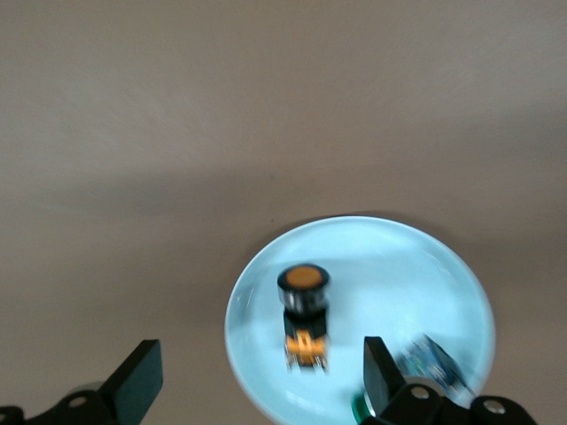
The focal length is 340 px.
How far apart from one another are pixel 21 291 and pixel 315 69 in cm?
30.2

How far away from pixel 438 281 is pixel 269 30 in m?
0.201

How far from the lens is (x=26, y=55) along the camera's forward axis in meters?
0.242

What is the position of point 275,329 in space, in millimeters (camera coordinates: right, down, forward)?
(-9, 88, 266)

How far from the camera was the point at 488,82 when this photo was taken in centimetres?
20.7

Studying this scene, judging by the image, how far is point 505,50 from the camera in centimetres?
20.2

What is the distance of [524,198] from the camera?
8.70 inches

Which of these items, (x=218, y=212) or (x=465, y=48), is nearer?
(x=465, y=48)

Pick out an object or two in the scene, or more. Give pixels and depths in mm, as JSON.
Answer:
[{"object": "orange switch", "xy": [302, 312], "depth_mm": 222}, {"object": "blue plate", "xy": [425, 275], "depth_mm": 239}]

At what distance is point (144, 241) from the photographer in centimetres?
26.5

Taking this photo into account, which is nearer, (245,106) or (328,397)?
(245,106)

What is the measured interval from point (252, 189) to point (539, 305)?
0.215 metres

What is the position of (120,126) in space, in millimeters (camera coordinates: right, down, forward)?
(-119, -65, 245)

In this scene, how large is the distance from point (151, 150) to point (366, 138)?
5.95 inches

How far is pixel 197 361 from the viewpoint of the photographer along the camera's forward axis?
28.6 centimetres

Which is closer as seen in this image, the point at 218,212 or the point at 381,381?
the point at 381,381

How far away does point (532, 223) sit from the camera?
22.4cm

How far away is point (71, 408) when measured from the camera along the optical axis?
0.327 feet
